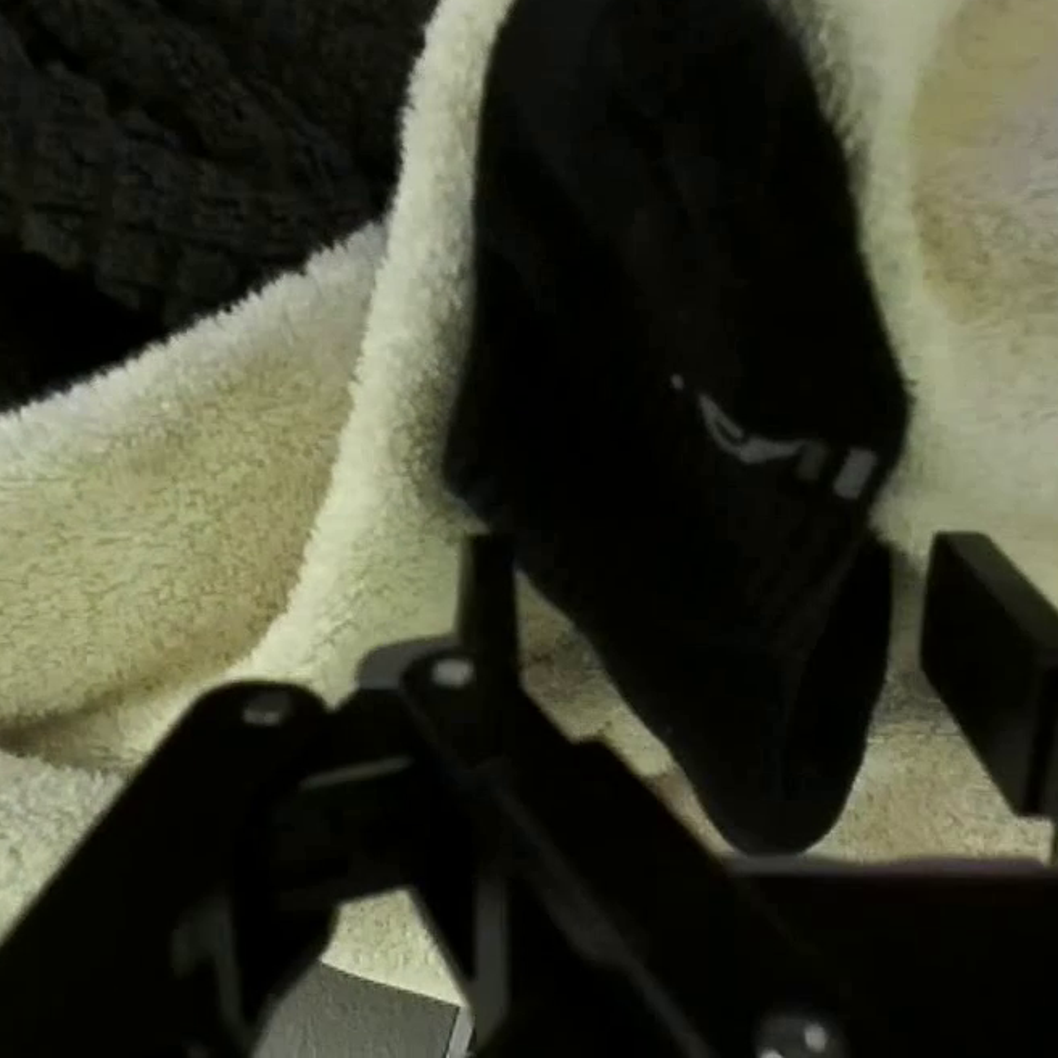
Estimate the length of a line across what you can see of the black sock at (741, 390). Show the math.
True size: about 6.7 cm
Opposite edges: (465, 368), (905, 404)
Size in the image = sqrt((905 - 465)^2 + (404 - 368)^2) = 441 px
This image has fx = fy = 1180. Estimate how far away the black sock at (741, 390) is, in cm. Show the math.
Depth = focal length * true size / size in the image = 1180 * 6.7 / 441 = 17.9 cm
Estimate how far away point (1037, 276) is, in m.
0.175
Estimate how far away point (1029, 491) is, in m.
0.185
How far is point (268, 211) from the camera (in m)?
0.219
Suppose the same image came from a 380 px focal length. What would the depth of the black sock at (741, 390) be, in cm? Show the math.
Depth = focal length * true size / size in the image = 380 * 6.7 / 441 = 5.8 cm
